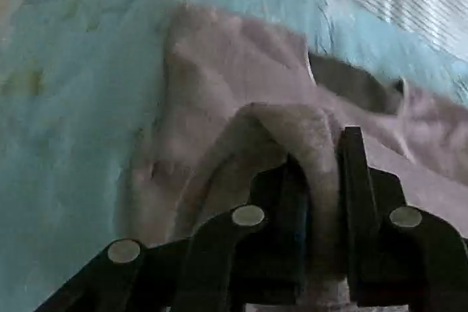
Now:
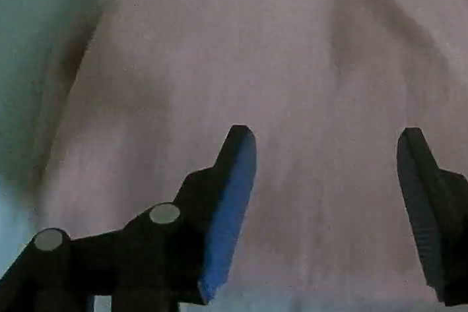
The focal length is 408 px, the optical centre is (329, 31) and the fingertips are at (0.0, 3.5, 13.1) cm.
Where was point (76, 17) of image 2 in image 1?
[137, 161]
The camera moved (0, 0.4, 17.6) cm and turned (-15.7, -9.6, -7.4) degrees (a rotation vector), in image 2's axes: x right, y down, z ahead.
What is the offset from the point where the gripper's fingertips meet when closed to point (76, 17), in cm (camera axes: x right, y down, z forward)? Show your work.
Same point in image 1: (137, 161)
Lens distortion: large, but it has little effect on this depth
With the camera's turn undone = (137, 161) rotated by (15.7, 9.6, 7.4) degrees = (214, 22)
Parallax in x = 214 - 76 = 138 px
Pixels from centre = 214 - 329 = -115 px
Depth = (focal length * move right - pixels from centre * move ahead) / parallax = (408 * 0 - (-115) * 17.6) / 138 = (0 - (-2024)) / 138 = 2024 / 138 = 14.7 cm
Right of the camera: about -10.6 cm
Down from the camera: about -0.6 cm
Offset = (right, down, depth) - fingertips = (-10.6, -0.6, 14.7) - (0.0, 3.5, 13.1) = (-10.6, -4.1, 1.6) cm
Would closing now pinch that exact spot? no
